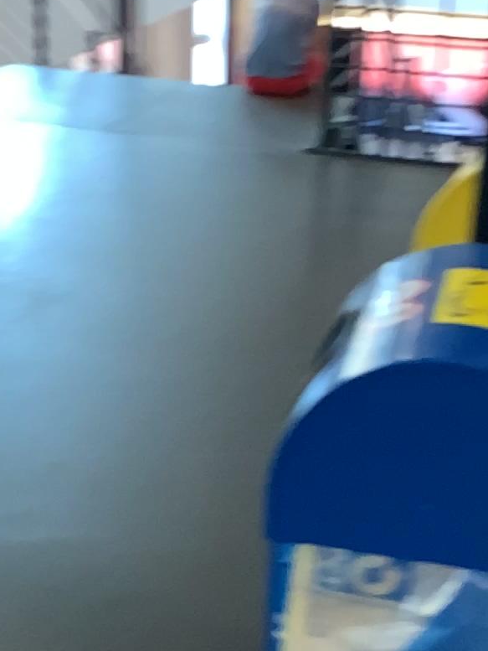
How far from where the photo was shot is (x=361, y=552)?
1.38 meters

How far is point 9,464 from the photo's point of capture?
3311 millimetres

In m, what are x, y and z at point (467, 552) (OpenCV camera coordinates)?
(0.23, 0.23, 1.35)

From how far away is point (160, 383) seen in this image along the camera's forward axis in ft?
12.4

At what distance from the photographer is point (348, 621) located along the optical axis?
4.63 feet

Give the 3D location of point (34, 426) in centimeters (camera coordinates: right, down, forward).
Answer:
(-55, 27, 351)

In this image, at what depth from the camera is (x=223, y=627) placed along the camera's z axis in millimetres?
2727

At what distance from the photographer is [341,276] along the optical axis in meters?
4.43

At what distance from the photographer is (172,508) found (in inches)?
123

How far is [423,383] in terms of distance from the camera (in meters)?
1.31

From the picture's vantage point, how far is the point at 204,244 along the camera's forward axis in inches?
193
